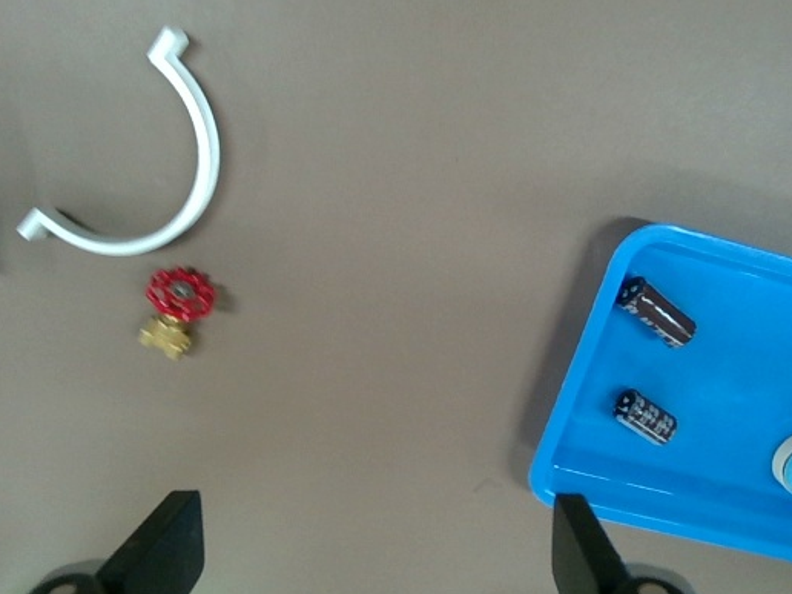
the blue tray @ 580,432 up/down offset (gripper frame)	8.9 cm down
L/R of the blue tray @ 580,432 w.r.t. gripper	right
